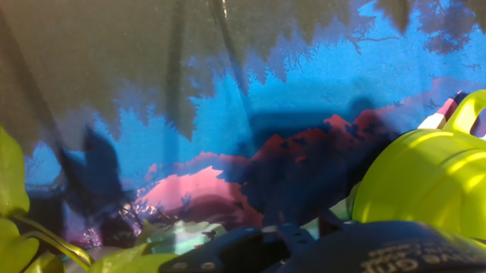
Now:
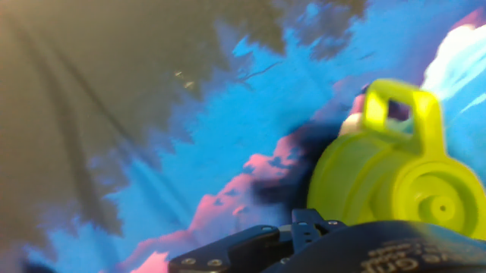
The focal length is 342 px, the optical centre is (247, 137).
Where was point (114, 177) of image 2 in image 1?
[203, 83]
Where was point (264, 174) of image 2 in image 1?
[337, 136]
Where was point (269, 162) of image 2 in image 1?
[346, 127]
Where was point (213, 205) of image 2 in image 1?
[279, 146]
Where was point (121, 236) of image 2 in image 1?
[189, 139]
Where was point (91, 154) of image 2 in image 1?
[191, 53]
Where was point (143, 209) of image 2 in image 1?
[217, 124]
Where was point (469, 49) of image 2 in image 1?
out of view
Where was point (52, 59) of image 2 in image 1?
out of view
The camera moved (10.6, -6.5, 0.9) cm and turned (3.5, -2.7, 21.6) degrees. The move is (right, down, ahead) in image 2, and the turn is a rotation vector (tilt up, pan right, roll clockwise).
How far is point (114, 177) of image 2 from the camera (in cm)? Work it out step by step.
In image 1: (203, 83)
Lens distortion: small
Corrected for the turn = (203, 83) rotated by (-3.5, 2.7, -21.6) degrees = (206, 121)
Parallax in x = 206 - 114 = 92 px
Pixels from centre = 206 - 247 = -41 px
Depth = (focal length * move right - pixels from centre * move ahead) / parallax = (342 * 10.6 - (-41) * 0.9) / 92 = (3625.2 - (-36.9)) / 92 = 3662.1 / 92 = 39.8 cm
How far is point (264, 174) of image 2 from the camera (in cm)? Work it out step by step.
In image 1: (337, 136)
Lens distortion: small
Corrected for the turn = (337, 136) rotated by (-3.5, 2.7, -21.6) degrees = (351, 120)
Parallax in x = 351 - 264 = 87 px
Pixels from centre = 351 - 247 = 104 px
Depth = (focal length * move right - pixels from centre * move ahead) / parallax = (342 * 10.6 - 104 * 0.9) / 87 = (3625.2 - 93.6) / 87 = 3531.6 / 87 = 40.6 cm
